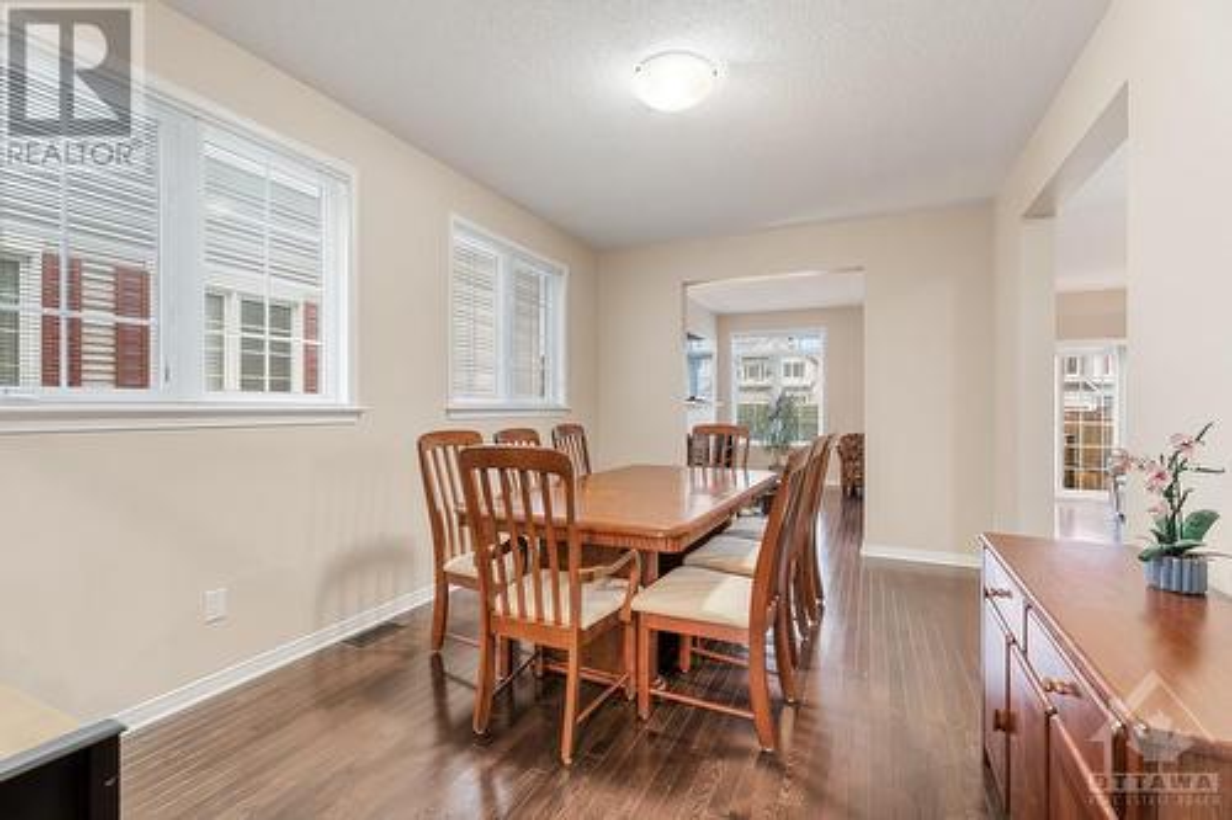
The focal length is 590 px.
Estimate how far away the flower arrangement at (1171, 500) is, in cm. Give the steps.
Edge pixels: (1171, 437), (1200, 555)
Actual size ≈ 26.1 cm
Size in the image = √((1200 − 1171)² + (555 − 437)²) = 122 px
Depth = focal length × actual size ÷ size in the image = 590 × 26.1 ÷ 122 = 126.2 cm
